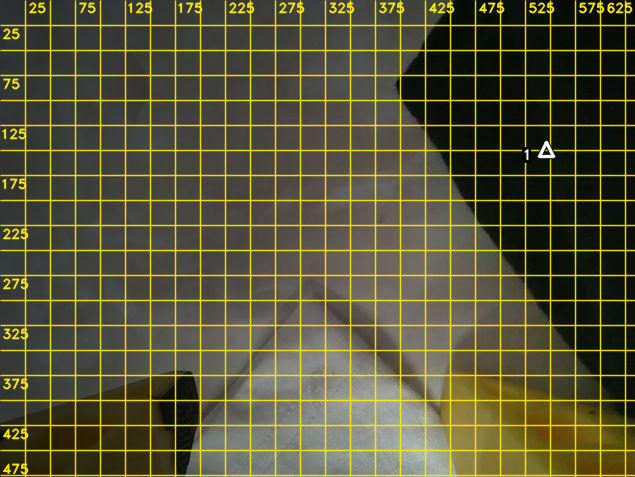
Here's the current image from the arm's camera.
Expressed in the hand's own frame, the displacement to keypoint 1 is 0.034 m to the right, 0.060 m up and 0.010 m back.
